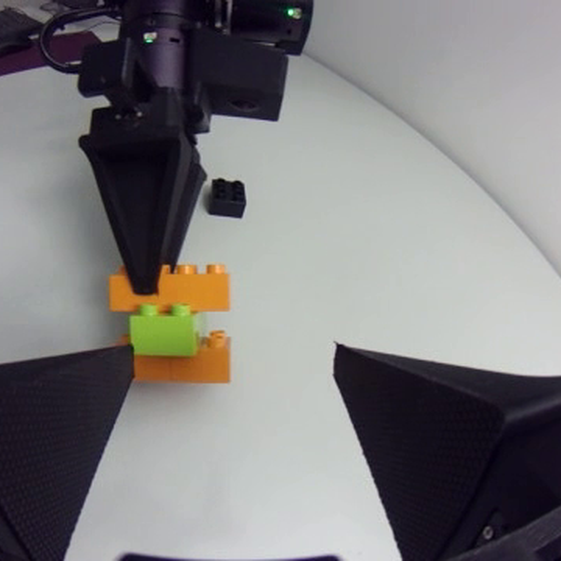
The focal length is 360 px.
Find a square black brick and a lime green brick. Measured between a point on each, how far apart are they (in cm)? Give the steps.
Square black brick: at (226, 197), depth ≈ 31.8 cm
Lime green brick: at (169, 331), depth ≈ 16.4 cm
Gap across the image ≈ 9.4 cm
Depth gap = 31.8 - 16.4 = 15.4 cm
Total distance = √(gap across the image² + depth gap²) = √(9.4² + 15.4²) = 18.0 cm
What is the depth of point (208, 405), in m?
0.211
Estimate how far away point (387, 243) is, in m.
0.360
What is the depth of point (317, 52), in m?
0.821
